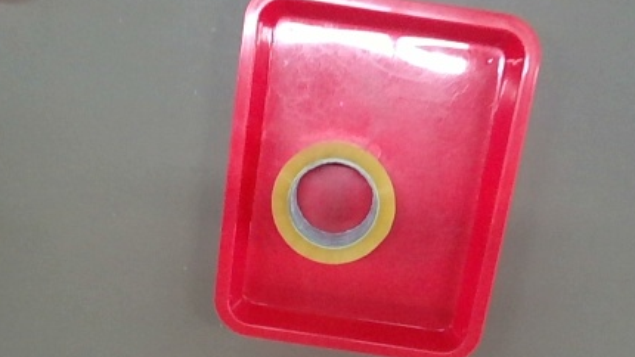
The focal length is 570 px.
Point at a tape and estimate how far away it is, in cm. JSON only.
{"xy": [333, 201], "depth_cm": 56.6}
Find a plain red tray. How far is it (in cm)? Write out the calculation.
Pixel: (260, 165)
Opposite edges: (348, 348), (397, 0)
Size in the image = √((397 − 348)² + (348 − 0)²) = 351 px
Actual size ≈ 32.9 cm
Distance = focal length × actual size / size in the image = 570 × 32.9 / 351 = 53.4 cm
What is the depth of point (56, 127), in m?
0.560
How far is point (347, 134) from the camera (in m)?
0.551
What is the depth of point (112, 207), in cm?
57.6
